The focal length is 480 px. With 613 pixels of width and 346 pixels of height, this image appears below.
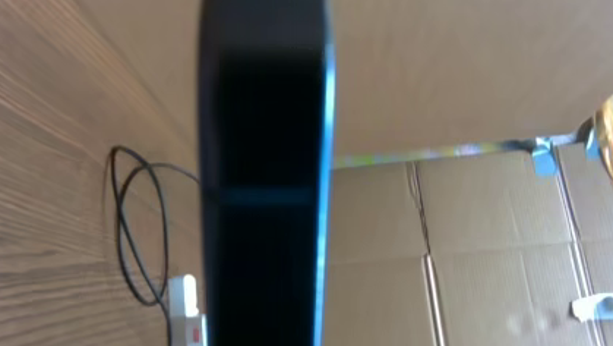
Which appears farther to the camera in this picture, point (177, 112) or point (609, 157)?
point (609, 157)

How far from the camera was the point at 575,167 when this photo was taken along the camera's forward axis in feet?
3.506

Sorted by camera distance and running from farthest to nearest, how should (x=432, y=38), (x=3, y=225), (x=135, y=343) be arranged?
(x=432, y=38), (x=135, y=343), (x=3, y=225)

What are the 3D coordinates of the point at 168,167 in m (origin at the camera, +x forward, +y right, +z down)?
(0.710, -0.210, -0.008)

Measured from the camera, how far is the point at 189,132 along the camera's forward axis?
827 millimetres

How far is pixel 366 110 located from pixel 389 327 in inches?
18.27

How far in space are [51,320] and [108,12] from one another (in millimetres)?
324

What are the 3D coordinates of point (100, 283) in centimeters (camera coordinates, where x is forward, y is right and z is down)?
(44.0, -20.0, 10.7)

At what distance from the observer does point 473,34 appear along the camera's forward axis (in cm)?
64.7

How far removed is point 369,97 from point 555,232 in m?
0.543

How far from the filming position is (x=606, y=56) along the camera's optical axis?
74.0 centimetres

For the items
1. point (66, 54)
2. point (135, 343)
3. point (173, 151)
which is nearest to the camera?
point (66, 54)

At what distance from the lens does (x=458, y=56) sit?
2.288 ft

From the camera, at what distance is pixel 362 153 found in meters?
1.056

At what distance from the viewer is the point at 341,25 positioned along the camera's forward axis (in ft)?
1.942

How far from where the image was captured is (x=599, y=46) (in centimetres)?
70.9

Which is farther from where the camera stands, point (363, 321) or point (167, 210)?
point (363, 321)

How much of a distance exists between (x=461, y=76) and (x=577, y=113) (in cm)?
34.0

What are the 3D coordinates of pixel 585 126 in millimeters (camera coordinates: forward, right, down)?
(1091, 608, -99)

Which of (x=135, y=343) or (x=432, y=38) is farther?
(x=432, y=38)

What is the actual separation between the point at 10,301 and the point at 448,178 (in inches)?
36.57

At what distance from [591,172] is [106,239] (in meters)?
1.011

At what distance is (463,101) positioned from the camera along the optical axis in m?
0.850
